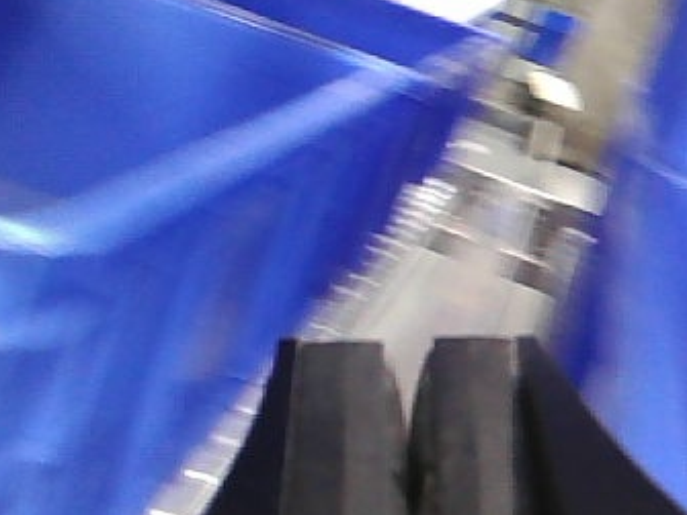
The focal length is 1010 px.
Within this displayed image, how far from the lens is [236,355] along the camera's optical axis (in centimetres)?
48.2

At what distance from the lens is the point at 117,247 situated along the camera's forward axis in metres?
0.281

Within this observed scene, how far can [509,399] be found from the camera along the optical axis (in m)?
0.102

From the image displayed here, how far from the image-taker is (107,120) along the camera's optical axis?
67.9cm

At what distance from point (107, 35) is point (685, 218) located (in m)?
0.389

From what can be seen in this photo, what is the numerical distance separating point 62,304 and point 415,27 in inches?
27.21

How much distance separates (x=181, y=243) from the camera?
1.112 ft

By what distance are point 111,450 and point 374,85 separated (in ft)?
0.746

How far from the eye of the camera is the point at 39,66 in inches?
26.68

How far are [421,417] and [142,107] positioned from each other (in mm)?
602

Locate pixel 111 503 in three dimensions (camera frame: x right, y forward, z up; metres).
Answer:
(-0.085, 0.392, -0.090)

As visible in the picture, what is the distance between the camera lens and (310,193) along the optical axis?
1.552 ft

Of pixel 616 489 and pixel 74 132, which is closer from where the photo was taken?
pixel 616 489

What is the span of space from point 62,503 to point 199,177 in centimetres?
11.4

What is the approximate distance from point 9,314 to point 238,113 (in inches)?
16.15

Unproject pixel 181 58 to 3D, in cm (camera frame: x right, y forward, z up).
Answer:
(-10.8, 65.9, 13.2)

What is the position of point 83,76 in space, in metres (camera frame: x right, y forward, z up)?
(-0.175, 0.675, 0.122)

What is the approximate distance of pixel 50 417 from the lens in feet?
0.988

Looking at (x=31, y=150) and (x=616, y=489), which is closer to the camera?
(x=616, y=489)

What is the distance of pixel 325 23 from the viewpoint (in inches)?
37.44
